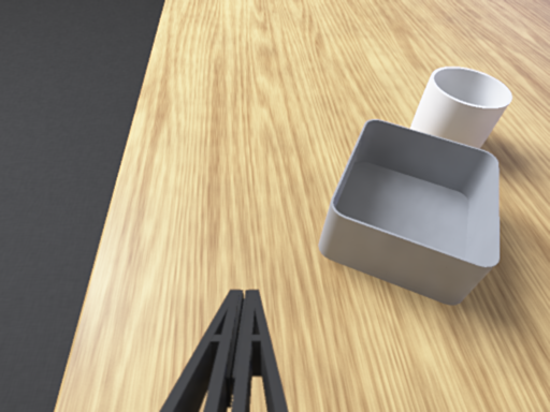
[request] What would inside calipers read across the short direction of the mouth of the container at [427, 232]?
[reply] Approx. 10.8 cm.
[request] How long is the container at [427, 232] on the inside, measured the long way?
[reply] Approx. 12.4 cm.
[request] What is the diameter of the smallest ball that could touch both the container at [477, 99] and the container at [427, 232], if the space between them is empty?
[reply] Approx. 4.5 cm.
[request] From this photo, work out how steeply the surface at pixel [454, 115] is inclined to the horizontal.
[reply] Approx. 90°.
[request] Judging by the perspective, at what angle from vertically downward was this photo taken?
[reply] Approx. 43°.
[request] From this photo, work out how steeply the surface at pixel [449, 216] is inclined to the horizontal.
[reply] Approx. 0°.
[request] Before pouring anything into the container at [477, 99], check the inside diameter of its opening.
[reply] Approx. 7.1 cm.
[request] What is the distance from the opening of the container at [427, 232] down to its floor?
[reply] Approx. 4.8 cm.
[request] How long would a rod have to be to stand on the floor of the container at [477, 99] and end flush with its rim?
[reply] Approx. 5.8 cm.
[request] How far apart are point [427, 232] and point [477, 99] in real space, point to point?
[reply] Approx. 18.3 cm.
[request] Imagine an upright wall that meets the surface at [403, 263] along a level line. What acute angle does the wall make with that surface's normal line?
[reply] Approx. 90°.
